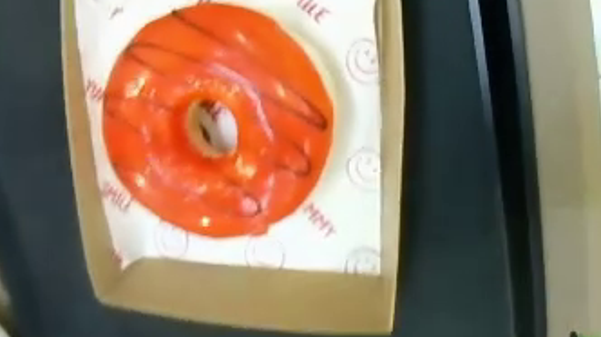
how wide is the red-glazed donut near 227,57, more than 20cm?

No

Need depth of the square brown cardboard holder near 254,298 from the camera. Give it in centimeters. Digits only.

26.9

Guess how far the red-glazed donut near 227,57 is from the lens. Give it in centimeters. Digits only.

23.1

